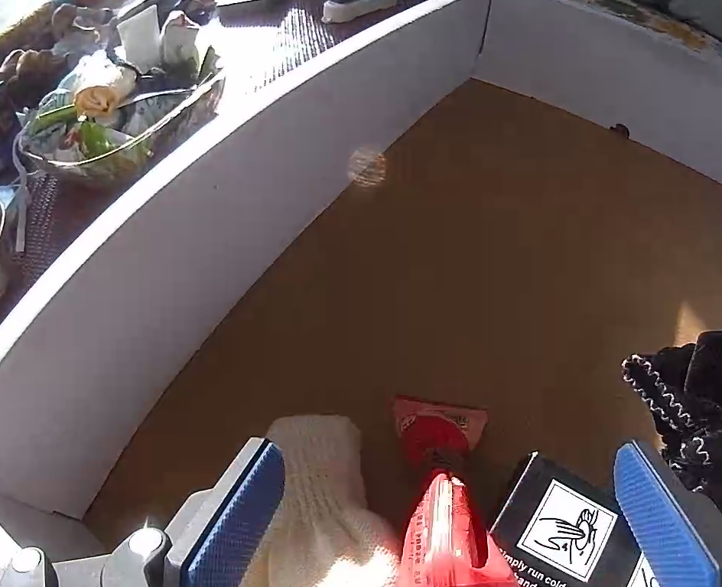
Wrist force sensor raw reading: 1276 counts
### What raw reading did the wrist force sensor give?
1276 counts

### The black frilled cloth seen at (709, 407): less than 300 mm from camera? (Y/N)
Y

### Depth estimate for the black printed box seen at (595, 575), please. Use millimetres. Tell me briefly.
Approximately 131 mm.

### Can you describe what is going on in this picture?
A gripper is held over a brown-floored box with white sides, with a cream knitted item, a red object, a black printed box and some black trimmed fabric near it, and more items lie outside in the sun.

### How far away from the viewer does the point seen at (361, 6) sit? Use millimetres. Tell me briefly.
Maybe 655 mm.

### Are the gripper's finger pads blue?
Yes, they are blue.

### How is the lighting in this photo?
Uneven, with bright sunlight and shadows.

